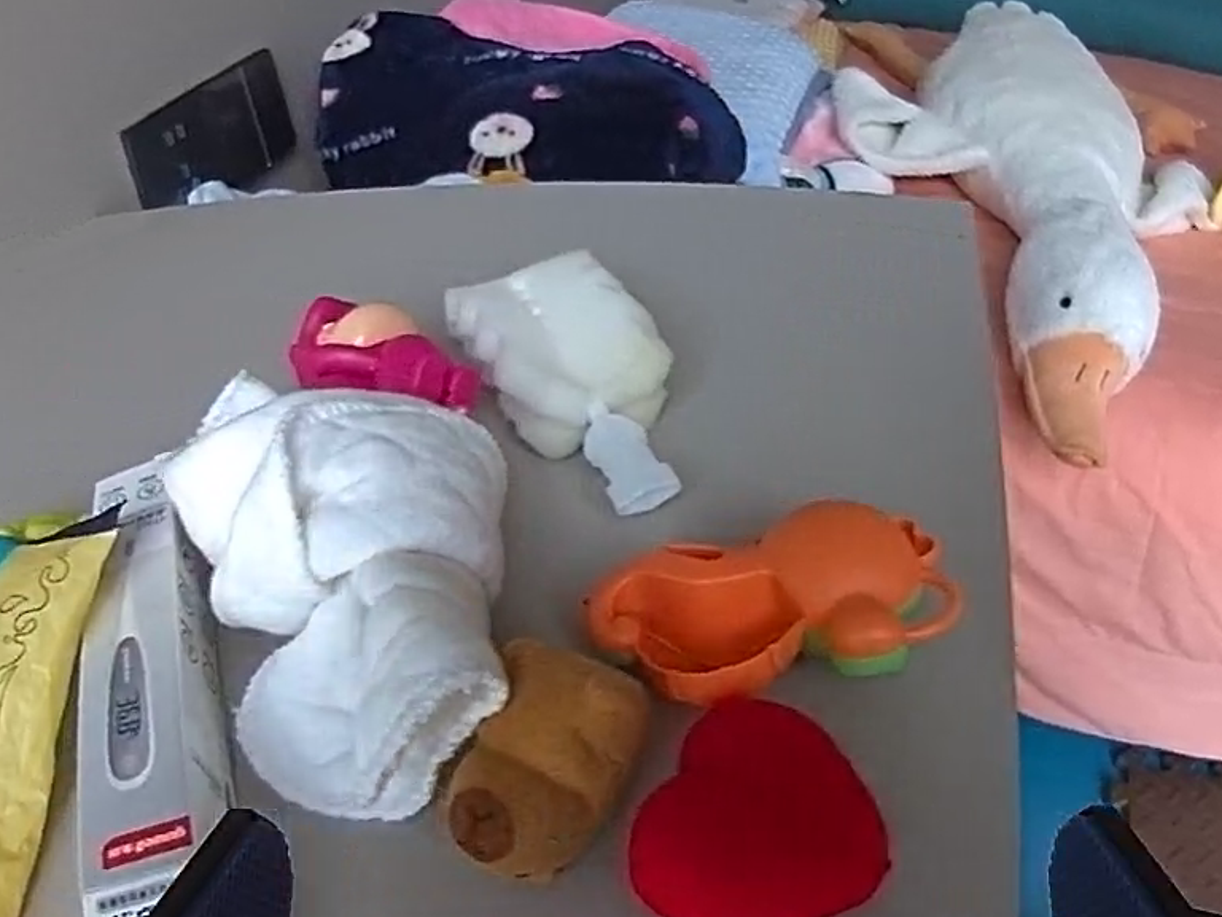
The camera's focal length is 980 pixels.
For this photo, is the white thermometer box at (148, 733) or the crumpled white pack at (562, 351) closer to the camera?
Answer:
That's the white thermometer box.
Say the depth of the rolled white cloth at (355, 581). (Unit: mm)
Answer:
Depth: 189 millimeters.
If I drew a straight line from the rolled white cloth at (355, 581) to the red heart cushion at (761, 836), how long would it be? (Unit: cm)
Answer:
~9.3 centimeters
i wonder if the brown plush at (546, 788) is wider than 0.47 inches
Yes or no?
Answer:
Yes
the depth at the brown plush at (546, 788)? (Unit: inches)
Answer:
It's 6.7 inches away.
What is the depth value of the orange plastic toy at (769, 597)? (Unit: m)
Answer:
The camera is 0.209 meters from the orange plastic toy at (769, 597).
